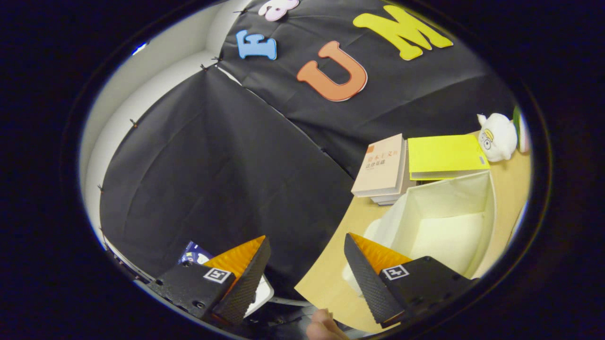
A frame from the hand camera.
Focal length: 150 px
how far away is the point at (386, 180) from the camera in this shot 0.404 m
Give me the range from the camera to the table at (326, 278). 0.379 m
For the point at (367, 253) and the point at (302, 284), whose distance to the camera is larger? The point at (302, 284)
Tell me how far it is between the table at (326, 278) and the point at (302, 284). 0.114 m
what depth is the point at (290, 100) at 0.737 m
